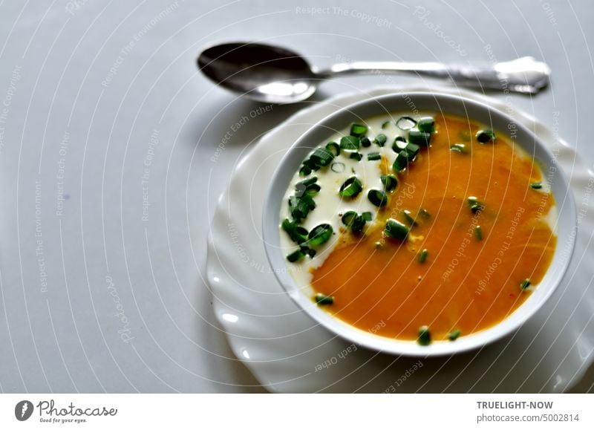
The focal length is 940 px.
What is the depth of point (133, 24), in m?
0.545
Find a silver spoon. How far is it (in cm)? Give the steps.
Pixel: (304, 81)
Endpoints: (200, 69), (548, 75)
Size in the image = √((548 − 200)² + (75 − 69)²) = 348 px
Actual size ≈ 19.4 cm
Depth = focal length × actual size ÷ size in the image = 940 × 19.4 ÷ 348 = 52.4 cm
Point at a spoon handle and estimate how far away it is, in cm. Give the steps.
Pixel: (459, 74)
Endpoints: (319, 72), (549, 76)
Size in the image = √((549 − 319)² + (76 − 72)²) = 230 px
Actual size ≈ 12.8 cm
Depth = focal length × actual size ÷ size in the image = 940 × 12.8 ÷ 230 = 52.3 cm
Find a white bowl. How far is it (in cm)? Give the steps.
Pixel: (420, 105)
Endpoints: (264, 203), (574, 230)
Size in the image = √((574 − 264)² + (230 − 203)²) = 311 px
Actual size ≈ 15.2 cm
Depth = focal length × actual size ÷ size in the image = 940 × 15.2 ÷ 311 = 45.9 cm
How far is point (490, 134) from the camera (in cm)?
47.3
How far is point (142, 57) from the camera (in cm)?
54.1
